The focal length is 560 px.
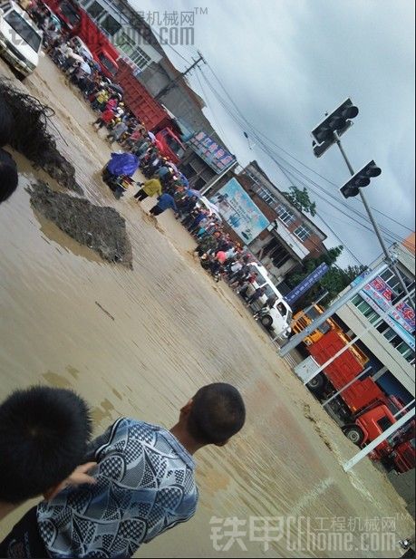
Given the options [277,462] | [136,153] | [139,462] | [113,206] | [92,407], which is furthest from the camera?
[136,153]

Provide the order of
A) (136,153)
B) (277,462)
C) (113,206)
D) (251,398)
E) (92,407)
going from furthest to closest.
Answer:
(136,153) > (113,206) > (251,398) > (277,462) > (92,407)

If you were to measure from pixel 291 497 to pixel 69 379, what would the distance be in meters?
4.00

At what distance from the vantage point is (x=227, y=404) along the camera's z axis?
2.57 m

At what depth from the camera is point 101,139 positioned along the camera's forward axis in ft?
73.9

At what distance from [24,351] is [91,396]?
2.61ft

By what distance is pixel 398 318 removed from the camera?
37.7 metres

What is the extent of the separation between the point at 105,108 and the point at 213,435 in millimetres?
25357

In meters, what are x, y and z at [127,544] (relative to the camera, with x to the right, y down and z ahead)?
(-0.32, 1.06, 2.22)

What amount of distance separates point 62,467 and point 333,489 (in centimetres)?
924

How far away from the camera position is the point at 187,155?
5075 centimetres

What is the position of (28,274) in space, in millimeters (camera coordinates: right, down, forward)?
(-2139, -54, 6641)

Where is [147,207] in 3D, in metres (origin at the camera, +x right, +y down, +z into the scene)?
(-2.11, -2.49, 19.36)

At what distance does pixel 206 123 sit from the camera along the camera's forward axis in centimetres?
5250

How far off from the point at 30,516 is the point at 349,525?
175 cm

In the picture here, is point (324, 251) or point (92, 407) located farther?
point (324, 251)

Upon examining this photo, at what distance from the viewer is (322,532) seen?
2918mm

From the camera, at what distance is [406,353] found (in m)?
37.3

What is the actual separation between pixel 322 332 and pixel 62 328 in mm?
23729

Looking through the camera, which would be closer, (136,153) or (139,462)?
(139,462)

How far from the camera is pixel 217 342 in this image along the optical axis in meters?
13.0

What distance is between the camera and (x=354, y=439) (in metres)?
18.0

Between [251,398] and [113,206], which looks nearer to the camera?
[251,398]
